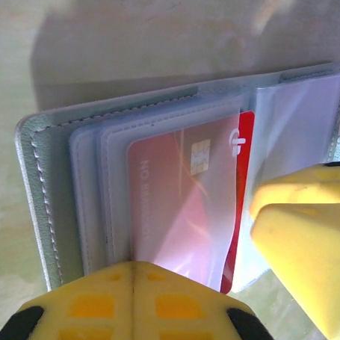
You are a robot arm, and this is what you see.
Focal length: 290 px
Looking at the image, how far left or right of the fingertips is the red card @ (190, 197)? Right: 1.9 cm
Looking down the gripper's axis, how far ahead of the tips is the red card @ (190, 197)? Around 1.2 cm
